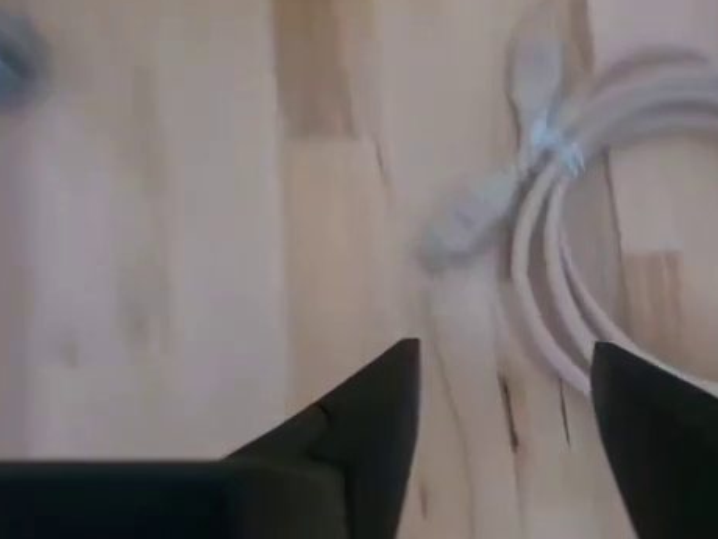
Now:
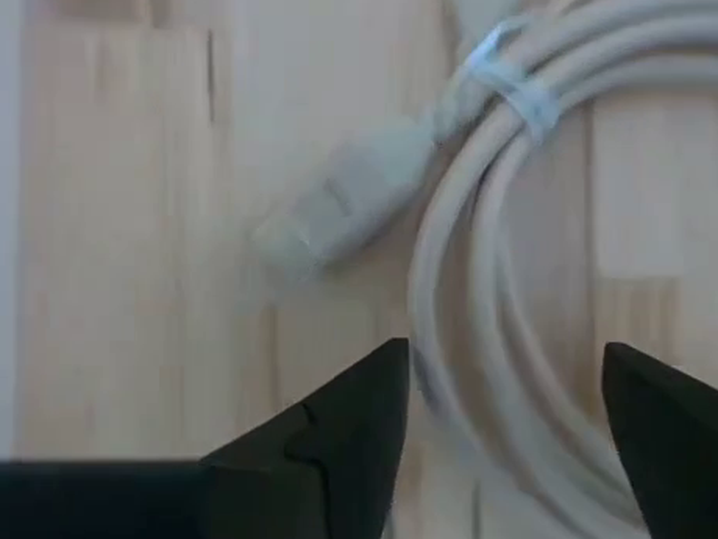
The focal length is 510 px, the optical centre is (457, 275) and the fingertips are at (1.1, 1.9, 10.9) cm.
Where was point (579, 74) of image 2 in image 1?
[598, 133]
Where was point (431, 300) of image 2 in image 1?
[525, 277]
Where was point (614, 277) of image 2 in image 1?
[636, 258]
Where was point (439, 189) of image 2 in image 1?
[521, 213]
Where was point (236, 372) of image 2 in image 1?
[411, 324]
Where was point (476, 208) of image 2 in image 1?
[544, 222]
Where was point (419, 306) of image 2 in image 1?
[518, 282]
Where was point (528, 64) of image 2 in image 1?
[566, 131]
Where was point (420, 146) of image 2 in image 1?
[508, 186]
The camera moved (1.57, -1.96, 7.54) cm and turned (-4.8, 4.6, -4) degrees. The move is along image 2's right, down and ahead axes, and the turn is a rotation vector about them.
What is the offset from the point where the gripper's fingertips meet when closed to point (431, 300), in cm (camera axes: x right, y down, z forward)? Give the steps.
Same point in image 1: (525, 277)
Lens distortion: small
Corrected for the turn = (525, 277) rotated by (4.8, -4.6, 4) degrees = (485, 238)
Shift in y = 238 − 300 = -62 px
Pixels from centre = 238 − 275 = -37 px
Depth = (focal length × move down − pixels from centre × move ahead) ÷ shift = (510 × (-1.96) − (-37) × 7.54) ÷ (-62) = (-999.6 − (-278.98)) ÷ (-62) = -720.62 ÷ (-62) = 11.6 cm
Right of the camera = (x − centre x) × depth ÷ focal length = (431 − 457) × 11.6 ÷ 510 = -0.6 cm
Down from the camera = (y − centre y) × depth ÷ focal length = (300 − 275) × 11.6 ÷ 510 = 0.6 cm
Offset = (right, down, depth) − fingertips = (-0.6, 0.6, 11.6) − (1.1, 1.9, 10.9) = (-1.7, -1.3, 0.7) cm
Between the fingers? maybe
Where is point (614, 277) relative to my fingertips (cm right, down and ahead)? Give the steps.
Same point in image 1: (636, 258)
Lens distortion: small
Corrected for the turn = (636, 258) rotated by (4.8, -4.6, 4) degrees = (594, 227)
Shift in y = 227 − 277 = -50 px
Pixels from centre = 227 − 275 = -48 px
Depth = (focal length × move down − pixels from centre × move ahead) ÷ shift = (510 × (-1.96) − (-48) × 7.54) ÷ (-50) = (-999.6 − (-361.92)) ÷ (-50) = -637.68 ÷ (-50) = 12.8 cm
Right of the camera = (x − centre x) × depth ÷ focal length = (614 − 457) × 12.8 ÷ 510 = 3.9 cm
Down from the camera = (y − centre y) × depth ÷ focal length = (277 − 275) × 12.8 ÷ 510 = 0.1 cm
Offset = (right, down, depth) − fingertips = (3.9, 0.1, 12.8) − (1.1, 1.9, 10.9) = (2.8, -1.8, 1.9) cm
Between the fingers? no
